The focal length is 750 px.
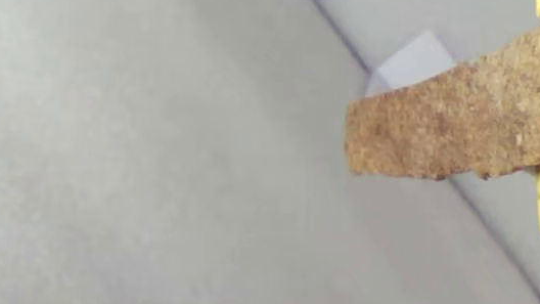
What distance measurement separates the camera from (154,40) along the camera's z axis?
0.46 metres

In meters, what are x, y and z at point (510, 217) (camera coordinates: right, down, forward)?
(0.186, 0.050, 0.653)

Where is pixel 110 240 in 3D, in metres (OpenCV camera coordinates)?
(-0.082, 0.047, 0.393)

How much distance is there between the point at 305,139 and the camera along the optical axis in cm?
51.2

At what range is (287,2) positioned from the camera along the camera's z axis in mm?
572

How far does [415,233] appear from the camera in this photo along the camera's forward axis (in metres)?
0.55

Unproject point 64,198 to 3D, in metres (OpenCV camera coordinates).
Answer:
(-0.105, 0.025, 0.384)

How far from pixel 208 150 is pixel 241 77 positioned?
2.63 inches

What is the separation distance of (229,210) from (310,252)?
0.06 metres

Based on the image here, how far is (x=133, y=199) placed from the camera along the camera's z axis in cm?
41.0

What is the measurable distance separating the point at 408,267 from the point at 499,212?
0.490 ft

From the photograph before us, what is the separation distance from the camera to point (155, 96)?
1.454ft

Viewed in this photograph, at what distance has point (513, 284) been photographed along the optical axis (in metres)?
0.61

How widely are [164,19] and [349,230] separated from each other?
0.18 meters

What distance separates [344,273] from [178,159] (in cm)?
13.0

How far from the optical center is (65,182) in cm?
38.7

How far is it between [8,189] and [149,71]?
12.2cm

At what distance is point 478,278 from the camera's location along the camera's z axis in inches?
22.90
